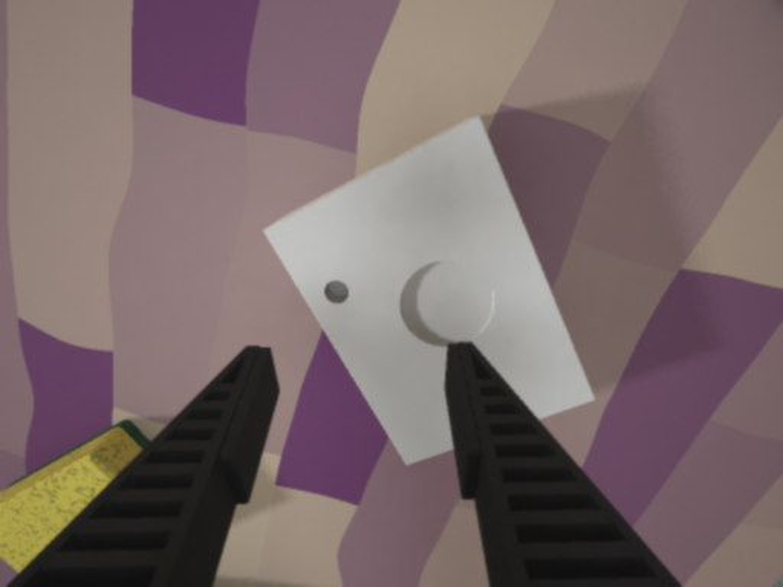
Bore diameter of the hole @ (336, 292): 10 millimetres
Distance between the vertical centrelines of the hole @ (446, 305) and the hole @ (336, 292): 43 millimetres
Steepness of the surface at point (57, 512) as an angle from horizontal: 0 deg
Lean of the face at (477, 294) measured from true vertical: 90 deg
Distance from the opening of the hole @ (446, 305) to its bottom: 4 millimetres
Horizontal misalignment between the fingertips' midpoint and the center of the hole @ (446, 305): 28 millimetres
